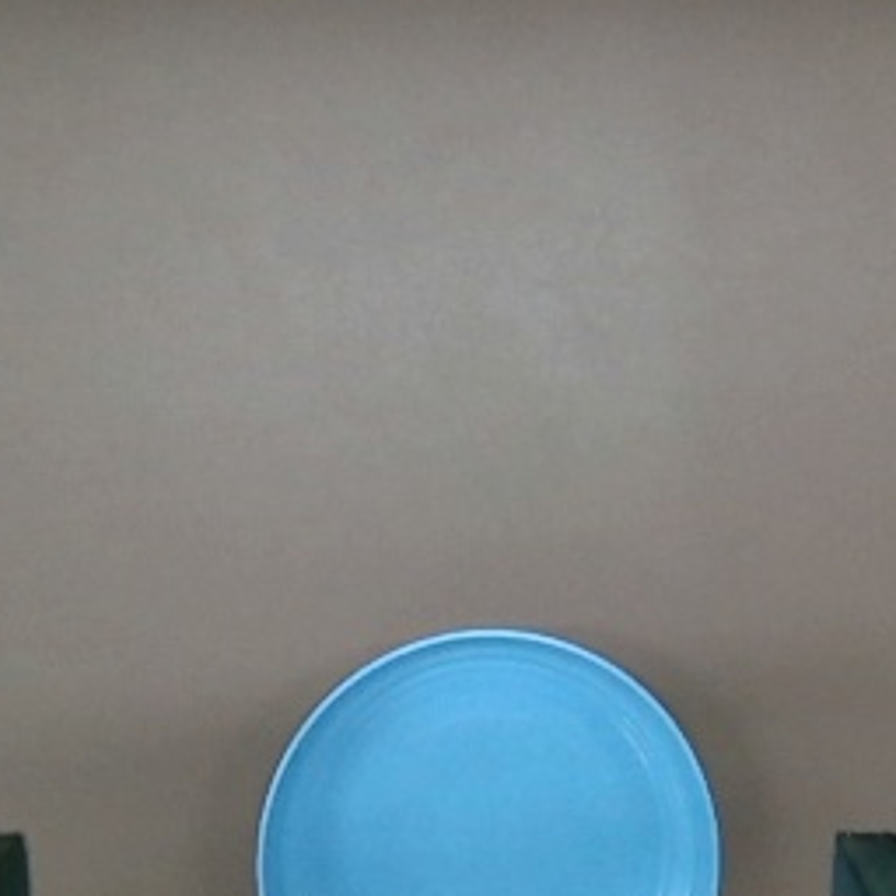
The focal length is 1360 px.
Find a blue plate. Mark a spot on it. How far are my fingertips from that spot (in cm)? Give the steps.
Where the fingertips would meet: pixel (436, 861), depth ≈ 16.4 cm
Blue plate: pixel (491, 838), depth ≈ 60.0 cm
Ahead = object depth − fingertip depth = 60.0 − 16.4 = 43.6 cm
Right of the fingertips ≈ -0.3 cm
Down from the fingertips ≈ 15.5 cm
Straight-line distance = √(ahead² + right² + down²) = √(43.6² + (-0.3)² + 15.5²) = 46.3 cm
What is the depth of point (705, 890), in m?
0.58
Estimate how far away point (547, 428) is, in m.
0.62
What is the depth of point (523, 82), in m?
0.62
